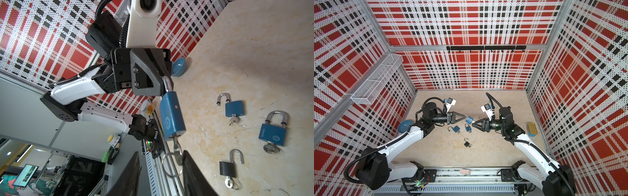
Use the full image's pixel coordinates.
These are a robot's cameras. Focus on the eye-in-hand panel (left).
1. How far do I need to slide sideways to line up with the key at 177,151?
1.6 centimetres right
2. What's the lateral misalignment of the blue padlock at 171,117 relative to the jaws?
1.2 centimetres right
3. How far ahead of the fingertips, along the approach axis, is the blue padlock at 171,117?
1.5 centimetres
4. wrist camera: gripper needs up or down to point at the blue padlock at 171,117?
Up
